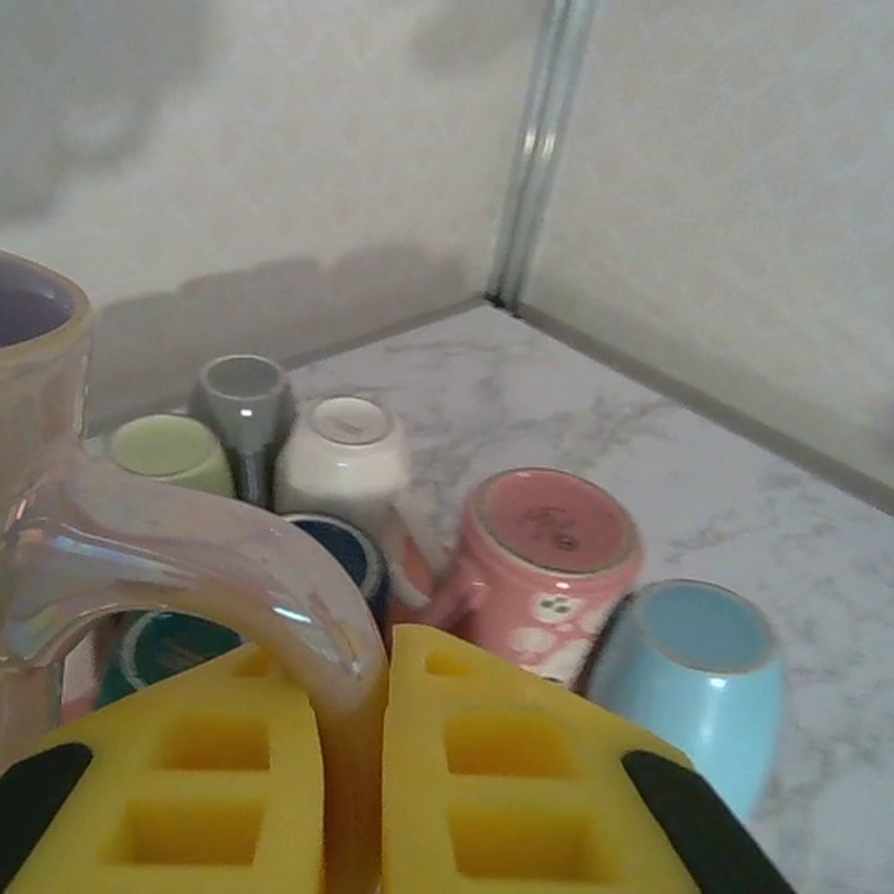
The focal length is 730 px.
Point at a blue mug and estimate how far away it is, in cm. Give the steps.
Position in the image: (690, 665)
Endpoints: (623, 613), (777, 736)
Size in pixels = sqrt((777 - 623)**2 + (736 - 613)**2) = 197 px
Actual size ~ 7.8 cm
Depth = focal length * actual size / size in pixels = 730 * 7.8 / 197 = 28.9 cm
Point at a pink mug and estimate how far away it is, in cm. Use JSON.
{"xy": [544, 559], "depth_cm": 32.0}
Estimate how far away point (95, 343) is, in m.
0.555
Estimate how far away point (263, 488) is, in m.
0.428
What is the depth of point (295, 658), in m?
0.070
